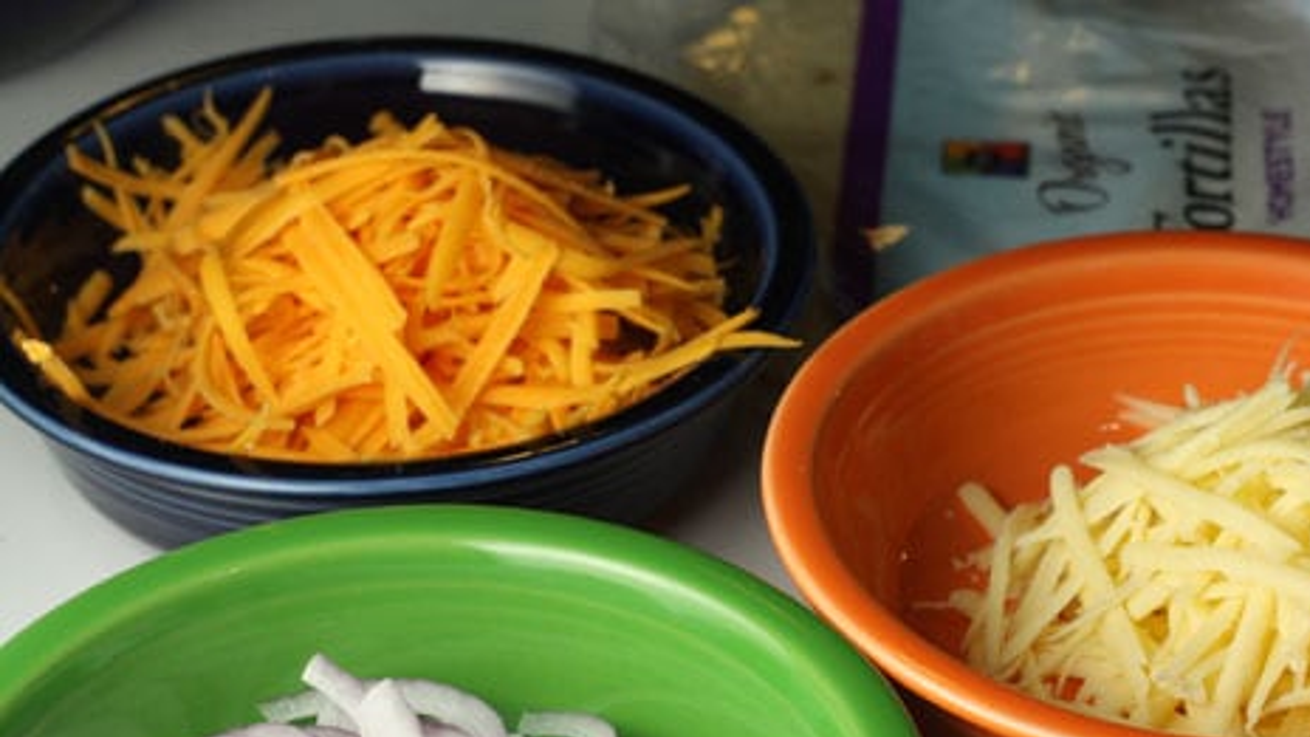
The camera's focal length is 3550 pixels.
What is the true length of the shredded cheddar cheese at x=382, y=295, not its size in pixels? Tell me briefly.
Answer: The span of the shredded cheddar cheese at x=382, y=295 along its longest direction is 0.152 m.
